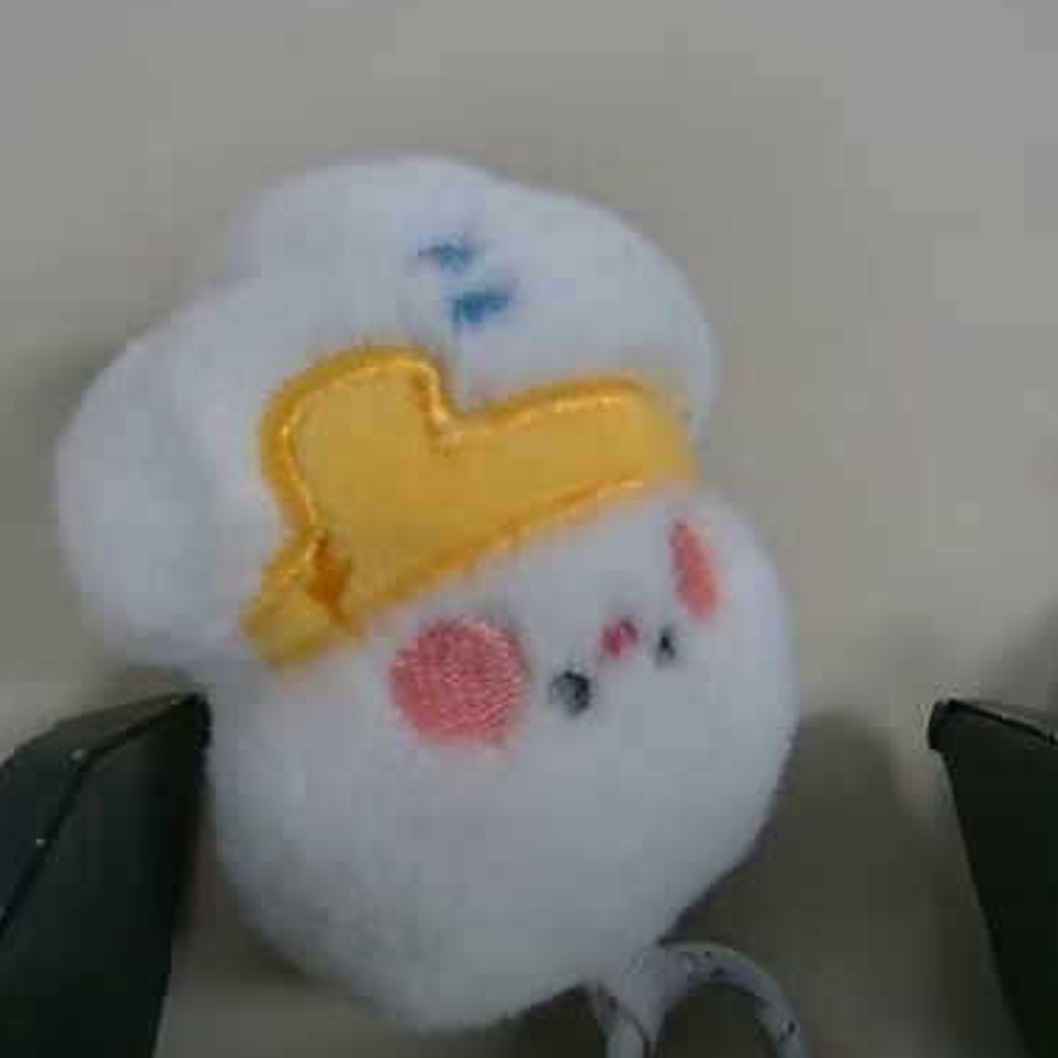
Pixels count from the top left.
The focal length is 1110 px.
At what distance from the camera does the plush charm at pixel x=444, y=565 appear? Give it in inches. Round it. Its depth is about 3 inches.
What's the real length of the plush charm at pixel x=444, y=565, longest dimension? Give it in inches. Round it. I'd guess 3 inches.
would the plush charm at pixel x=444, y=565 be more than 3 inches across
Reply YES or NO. NO.
